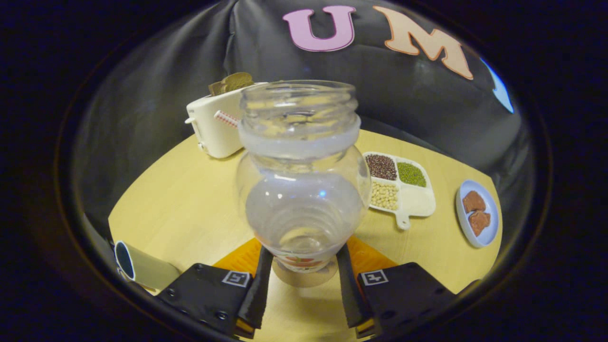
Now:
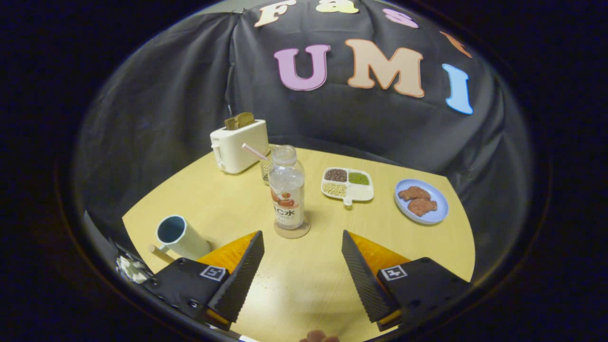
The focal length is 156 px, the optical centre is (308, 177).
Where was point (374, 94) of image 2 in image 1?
[417, 63]
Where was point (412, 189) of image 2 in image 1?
[471, 196]
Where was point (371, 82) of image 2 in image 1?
[415, 50]
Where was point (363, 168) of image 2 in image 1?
[412, 157]
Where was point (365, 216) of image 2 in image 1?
[422, 242]
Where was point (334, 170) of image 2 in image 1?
[375, 158]
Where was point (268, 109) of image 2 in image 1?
[277, 73]
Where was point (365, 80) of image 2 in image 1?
[407, 46]
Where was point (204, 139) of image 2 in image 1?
hidden
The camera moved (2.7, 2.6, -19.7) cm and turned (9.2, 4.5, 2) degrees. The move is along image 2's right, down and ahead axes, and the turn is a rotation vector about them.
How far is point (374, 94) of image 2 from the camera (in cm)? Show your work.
Same point in image 1: (417, 63)
Lens distortion: too large to triangulate
Depth by eye ≈ 53.1 cm
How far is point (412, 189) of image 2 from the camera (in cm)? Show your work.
Same point in image 1: (471, 196)
Lens distortion: too large to triangulate
Depth by eye ≈ 41.3 cm
